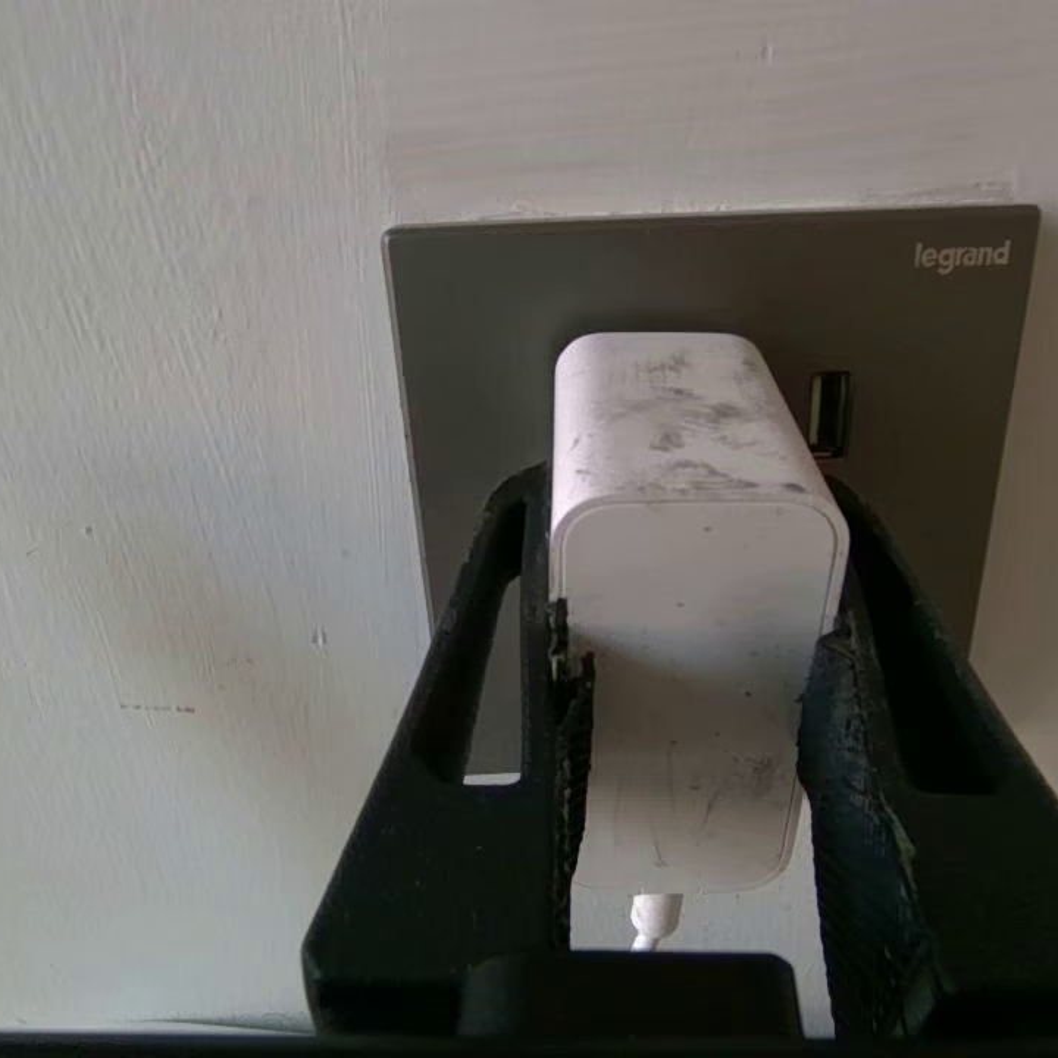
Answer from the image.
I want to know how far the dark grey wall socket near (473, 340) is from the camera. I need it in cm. The depth is 13.7 cm.
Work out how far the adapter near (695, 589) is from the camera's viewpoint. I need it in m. The adapter near (695, 589) sits about 0.102 m away.
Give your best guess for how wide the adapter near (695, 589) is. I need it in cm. Probably around 2.9 cm.
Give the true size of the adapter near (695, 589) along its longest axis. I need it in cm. About 7.5 cm.
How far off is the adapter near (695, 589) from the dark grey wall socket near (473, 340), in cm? ~5.6 cm
